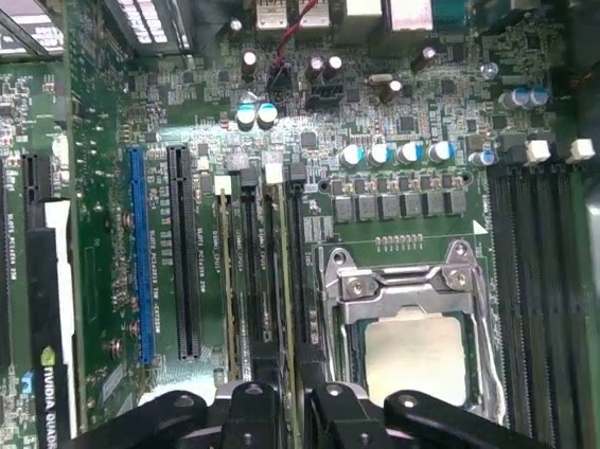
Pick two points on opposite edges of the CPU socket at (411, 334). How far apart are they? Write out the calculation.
Physical size ≈ 7.3 cm
Edge pixels: (327, 339), (491, 330)
Size in the image = √((491 − 327)² + (339 − 330)²) = 164 px
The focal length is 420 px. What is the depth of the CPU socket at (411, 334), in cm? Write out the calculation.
Depth = focal length × physical size / size in the image = 420 × 7.3 / 164 = 18.7 cm
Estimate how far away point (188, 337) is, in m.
0.179
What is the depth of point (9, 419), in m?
0.176
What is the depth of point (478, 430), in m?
0.092
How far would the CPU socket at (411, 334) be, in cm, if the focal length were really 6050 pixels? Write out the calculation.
Depth = focal length × physical size / size in the image = 6050 × 7.3 / 164 = 269.3 cm
